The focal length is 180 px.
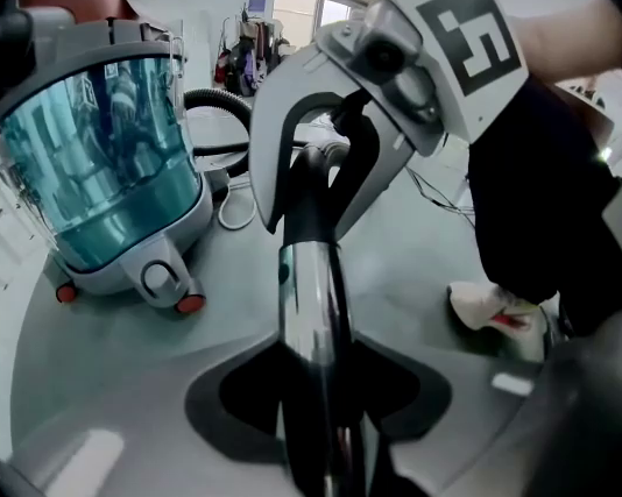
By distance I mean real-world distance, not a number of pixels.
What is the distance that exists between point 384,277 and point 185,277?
345 millimetres

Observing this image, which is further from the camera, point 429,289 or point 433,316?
point 429,289

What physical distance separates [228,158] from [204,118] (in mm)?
1000

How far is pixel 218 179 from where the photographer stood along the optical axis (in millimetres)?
354

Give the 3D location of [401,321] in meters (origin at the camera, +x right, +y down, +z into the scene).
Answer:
(0.160, 0.132, 0.280)

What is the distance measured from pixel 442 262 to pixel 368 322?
0.275 meters

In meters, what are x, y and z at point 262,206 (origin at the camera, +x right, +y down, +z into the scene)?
(-0.030, -0.026, 0.105)

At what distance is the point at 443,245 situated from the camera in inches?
16.73

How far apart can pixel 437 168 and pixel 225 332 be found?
123.5cm

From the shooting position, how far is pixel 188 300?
217 millimetres

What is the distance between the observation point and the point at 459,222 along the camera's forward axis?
1.677 feet

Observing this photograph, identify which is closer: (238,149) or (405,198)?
(405,198)

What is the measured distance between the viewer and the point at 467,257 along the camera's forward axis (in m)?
0.406

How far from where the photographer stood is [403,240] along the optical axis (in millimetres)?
415

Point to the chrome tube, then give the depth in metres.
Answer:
(311, 297), 0.103 metres

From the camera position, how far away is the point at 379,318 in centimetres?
28.0

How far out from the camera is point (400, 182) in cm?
62.5
